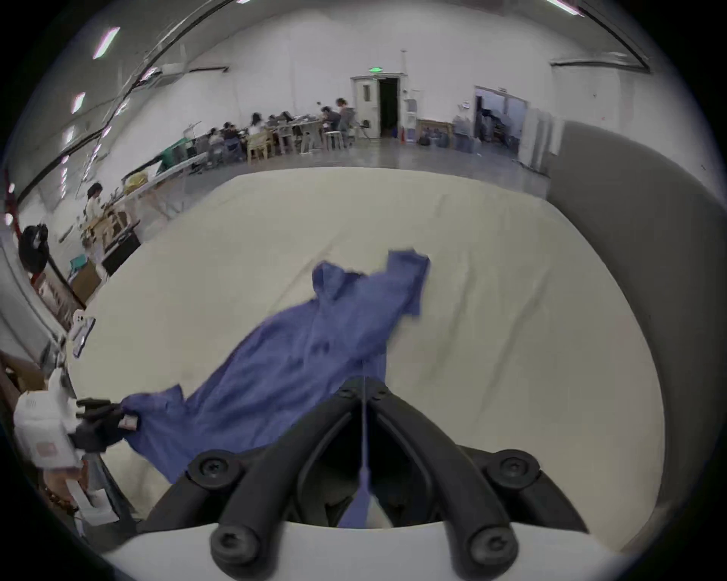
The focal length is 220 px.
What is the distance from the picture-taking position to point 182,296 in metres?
0.391

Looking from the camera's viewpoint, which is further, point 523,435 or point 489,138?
point 489,138

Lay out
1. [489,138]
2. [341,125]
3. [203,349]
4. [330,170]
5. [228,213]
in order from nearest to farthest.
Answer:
[203,349], [228,213], [330,170], [341,125], [489,138]

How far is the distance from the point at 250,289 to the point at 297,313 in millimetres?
133

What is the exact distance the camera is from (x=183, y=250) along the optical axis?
539 millimetres

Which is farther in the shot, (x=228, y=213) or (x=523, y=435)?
(x=228, y=213)

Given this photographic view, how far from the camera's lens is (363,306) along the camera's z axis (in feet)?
1.154

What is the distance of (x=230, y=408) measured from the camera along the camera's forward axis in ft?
0.766

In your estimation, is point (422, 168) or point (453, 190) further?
point (422, 168)

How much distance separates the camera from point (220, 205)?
785 millimetres

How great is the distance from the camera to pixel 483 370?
10.63 inches

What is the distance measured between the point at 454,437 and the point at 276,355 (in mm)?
269

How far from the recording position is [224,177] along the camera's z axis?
11.872ft

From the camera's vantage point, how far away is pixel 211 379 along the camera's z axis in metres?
0.260

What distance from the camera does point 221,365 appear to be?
0.919ft

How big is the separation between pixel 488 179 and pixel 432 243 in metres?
3.542

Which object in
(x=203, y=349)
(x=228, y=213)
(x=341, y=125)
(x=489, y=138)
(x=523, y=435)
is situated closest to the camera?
(x=523, y=435)

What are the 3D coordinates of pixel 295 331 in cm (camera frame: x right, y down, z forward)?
(-10.6, 6.5, 32.4)

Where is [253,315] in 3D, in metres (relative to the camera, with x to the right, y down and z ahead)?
(-0.196, 0.044, 0.353)

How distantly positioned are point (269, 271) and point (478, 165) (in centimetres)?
483.3

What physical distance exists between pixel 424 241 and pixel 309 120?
5.121 m

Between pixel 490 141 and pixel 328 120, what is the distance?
17.565ft

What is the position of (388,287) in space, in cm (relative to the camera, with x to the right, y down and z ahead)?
(4.4, -0.6, 37.4)
